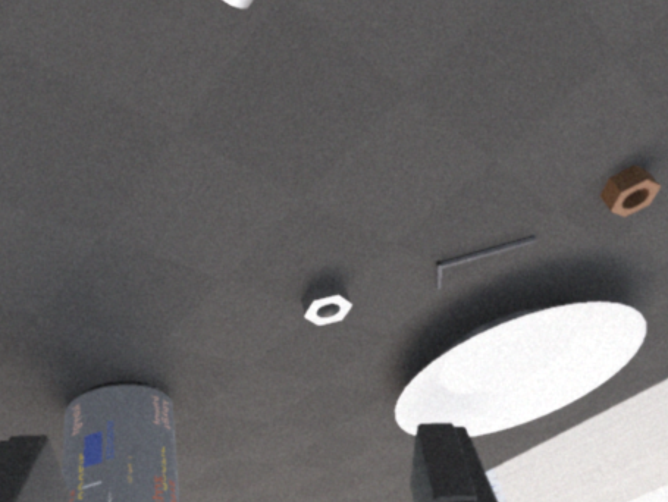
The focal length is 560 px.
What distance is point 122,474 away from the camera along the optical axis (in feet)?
0.806

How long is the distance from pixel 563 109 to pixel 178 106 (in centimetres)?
13.9

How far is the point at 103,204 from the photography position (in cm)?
19.7

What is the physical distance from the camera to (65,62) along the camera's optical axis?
0.158 meters

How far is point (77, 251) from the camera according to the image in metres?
0.210

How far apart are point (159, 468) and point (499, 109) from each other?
21.5 cm

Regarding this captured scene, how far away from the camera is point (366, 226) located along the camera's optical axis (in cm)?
23.8

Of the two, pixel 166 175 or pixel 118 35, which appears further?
pixel 166 175

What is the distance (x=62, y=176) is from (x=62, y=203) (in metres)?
0.012

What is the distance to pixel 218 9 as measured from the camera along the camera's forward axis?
0.157 meters

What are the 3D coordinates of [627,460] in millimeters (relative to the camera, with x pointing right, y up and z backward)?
(725, -517, -1366)

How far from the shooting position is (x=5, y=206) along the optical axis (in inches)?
7.38

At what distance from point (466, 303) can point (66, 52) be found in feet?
0.727

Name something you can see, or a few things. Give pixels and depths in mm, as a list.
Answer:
- hex key (477, 256): 268 mm
- plate (523, 367): 375 mm
- nut (323, 295): 253 mm

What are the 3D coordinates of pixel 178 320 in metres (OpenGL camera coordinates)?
(-0.071, -0.032, -0.255)

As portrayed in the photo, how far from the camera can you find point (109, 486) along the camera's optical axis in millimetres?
241
